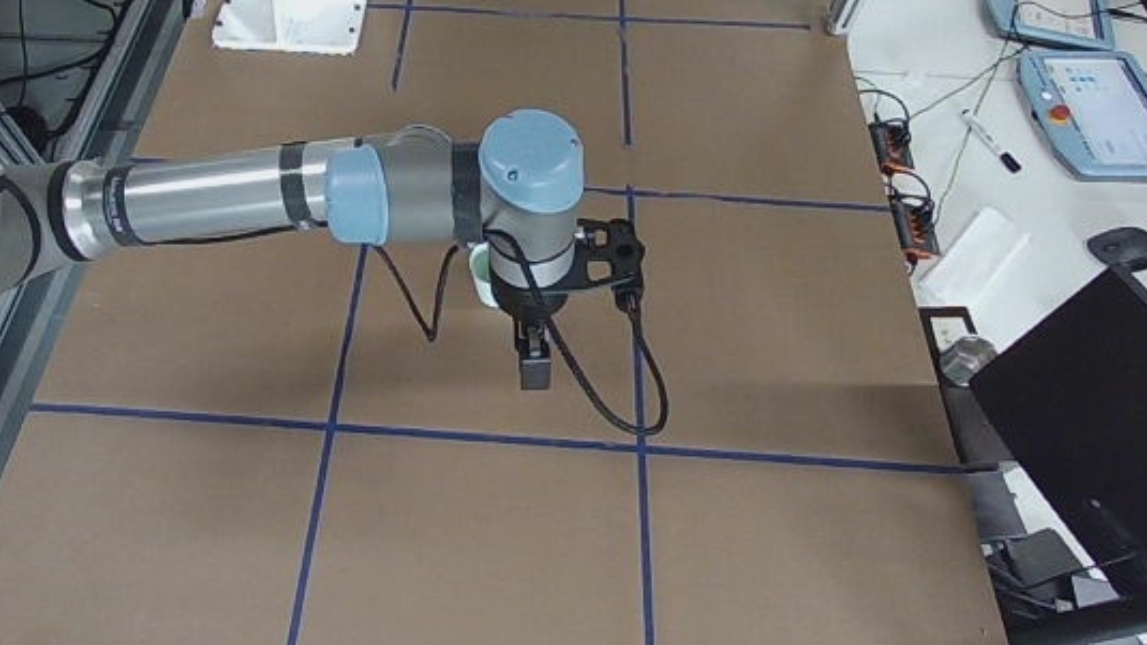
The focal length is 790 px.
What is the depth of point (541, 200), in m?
0.569
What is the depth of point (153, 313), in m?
1.116
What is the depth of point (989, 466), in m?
1.049
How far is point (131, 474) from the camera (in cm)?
98.6
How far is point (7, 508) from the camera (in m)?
0.961
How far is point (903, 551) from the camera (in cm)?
93.3
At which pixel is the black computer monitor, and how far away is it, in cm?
(1088, 391), 81.6 cm
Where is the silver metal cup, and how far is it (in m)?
(961, 358), 1.083 m
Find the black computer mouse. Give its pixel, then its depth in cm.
(1126, 245), 127.2 cm
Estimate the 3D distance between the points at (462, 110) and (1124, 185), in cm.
114.8
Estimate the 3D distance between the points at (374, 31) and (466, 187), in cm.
93.5
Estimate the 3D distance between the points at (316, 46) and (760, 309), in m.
0.862
